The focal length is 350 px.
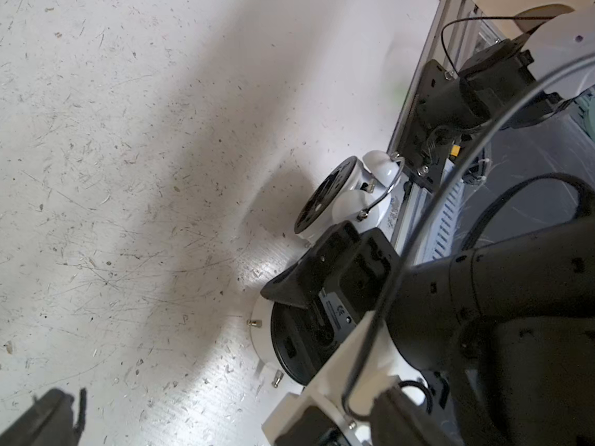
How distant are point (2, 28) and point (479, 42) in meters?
0.698

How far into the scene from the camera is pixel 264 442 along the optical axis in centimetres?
30.2

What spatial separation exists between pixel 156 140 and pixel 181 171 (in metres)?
0.035

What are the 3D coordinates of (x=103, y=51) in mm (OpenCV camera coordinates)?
(-177, -148, 285)

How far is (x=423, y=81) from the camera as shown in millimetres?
535

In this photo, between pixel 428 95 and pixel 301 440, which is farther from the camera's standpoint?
pixel 428 95

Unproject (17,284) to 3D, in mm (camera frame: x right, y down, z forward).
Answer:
(-201, 42, 217)

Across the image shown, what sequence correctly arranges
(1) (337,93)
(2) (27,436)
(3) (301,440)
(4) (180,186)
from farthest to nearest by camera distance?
(1) (337,93) → (4) (180,186) → (3) (301,440) → (2) (27,436)

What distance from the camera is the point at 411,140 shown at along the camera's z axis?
48.9 cm

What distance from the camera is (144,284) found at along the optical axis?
0.269 m

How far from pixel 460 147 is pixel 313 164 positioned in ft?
0.916

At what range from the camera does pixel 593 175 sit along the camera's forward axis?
0.764 meters

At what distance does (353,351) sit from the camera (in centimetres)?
19.8

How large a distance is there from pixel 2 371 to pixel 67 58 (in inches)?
9.39

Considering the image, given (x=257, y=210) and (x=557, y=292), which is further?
(x=257, y=210)

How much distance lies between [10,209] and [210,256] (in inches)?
6.40

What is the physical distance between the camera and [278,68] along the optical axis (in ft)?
1.310

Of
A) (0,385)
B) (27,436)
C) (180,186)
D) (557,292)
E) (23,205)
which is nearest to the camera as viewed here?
(27,436)

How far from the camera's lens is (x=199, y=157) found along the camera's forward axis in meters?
0.320

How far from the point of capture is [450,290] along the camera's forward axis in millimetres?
184

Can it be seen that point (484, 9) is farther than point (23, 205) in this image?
Yes

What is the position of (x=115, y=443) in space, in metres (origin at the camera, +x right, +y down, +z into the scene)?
(-0.132, 0.150, 0.236)

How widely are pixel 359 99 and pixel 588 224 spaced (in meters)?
0.343
